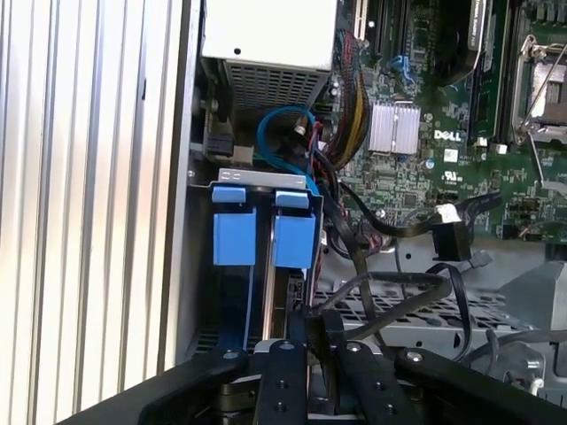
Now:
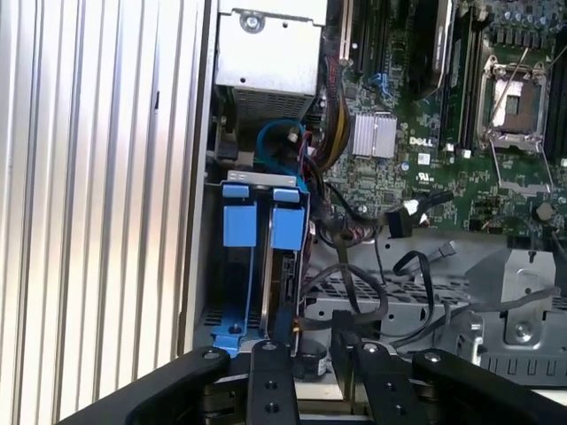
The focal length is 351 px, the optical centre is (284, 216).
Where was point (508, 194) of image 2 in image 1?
[547, 195]
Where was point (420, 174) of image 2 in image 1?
[446, 173]
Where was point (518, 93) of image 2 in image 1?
[561, 79]
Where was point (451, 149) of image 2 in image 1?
[484, 143]
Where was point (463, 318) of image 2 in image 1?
[513, 351]
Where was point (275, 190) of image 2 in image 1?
[278, 193]
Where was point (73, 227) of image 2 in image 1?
[49, 236]
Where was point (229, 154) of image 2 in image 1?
[221, 148]
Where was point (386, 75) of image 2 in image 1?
[408, 58]
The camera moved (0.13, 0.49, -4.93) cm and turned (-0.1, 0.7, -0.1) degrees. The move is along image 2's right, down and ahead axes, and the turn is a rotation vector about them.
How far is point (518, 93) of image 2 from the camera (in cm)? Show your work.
In image 1: (561, 79)
Lens distortion: small
With the camera's turn undone = (561, 79) rotated by (0.1, -0.7, 0.1) degrees = (555, 80)
Disparity in x = 555 - 518 = 37 px
Pixels from centre = 555 - 284 = 271 px
Depth = (focal length · move right - pixels from centre · move ahead) / disparity = (351 · 0.13 - 271 · (-4.93)) / 37 = (45.63 - (-1336.03)) / 37 = 1381.66 / 37 = 37.3 cm
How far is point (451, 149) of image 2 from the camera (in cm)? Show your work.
In image 1: (484, 143)
Lens distortion: small
With the camera's turn undone = (484, 143) rotated by (0.1, -0.7, 0.1) degrees = (479, 143)
Disparity in x = 479 - 451 = 28 px
Pixels from centre = 479 - 284 = 195 px
Depth = (focal length · move right - pixels from centre · move ahead) / disparity = (351 · 0.13 - 195 · (-4.93)) / 28 = (45.63 - (-961.35)) / 28 = 1006.98 / 28 = 36.0 cm
